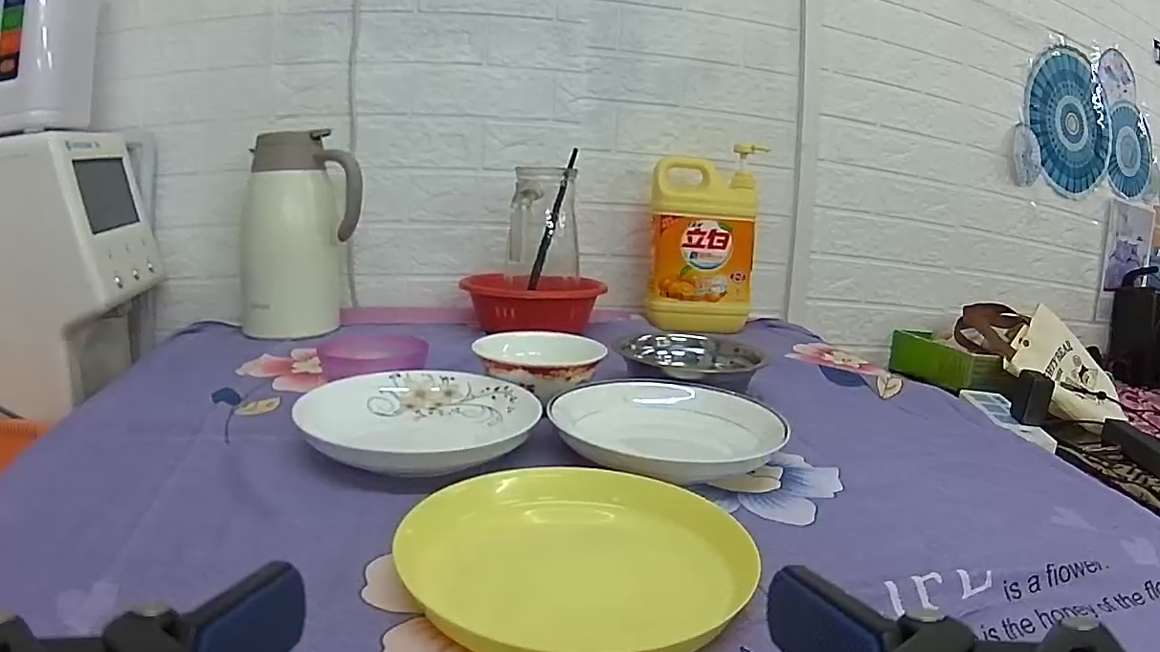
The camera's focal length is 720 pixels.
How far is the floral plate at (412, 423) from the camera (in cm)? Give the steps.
Physical size ~ 16.7 cm
Opposite edges: (294, 423), (535, 423)
Size in pixels = 535 - 294 = 241 px
Depth = focal length * physical size / size in pixels = 720 * 16.7 / 241 = 49.9 cm
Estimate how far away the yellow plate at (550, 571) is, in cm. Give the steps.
Physical size ~ 17.0 cm
Opposite edges: (397, 571), (759, 571)
Size in pixels = 759 - 397 = 362 px
Depth = focal length * physical size / size in pixels = 720 * 17.0 / 362 = 33.8 cm
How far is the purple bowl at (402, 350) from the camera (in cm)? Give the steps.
Physical size ~ 9.6 cm
Opposite edges: (319, 360), (428, 345)
Size in pixels = sqrt((428 - 319)**2 + (360 - 345)**2) = 110 px
Depth = focal length * physical size / size in pixels = 720 * 9.6 / 110 = 62.8 cm
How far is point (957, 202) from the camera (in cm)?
106.3
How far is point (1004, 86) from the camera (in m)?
1.01
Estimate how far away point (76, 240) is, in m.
0.64
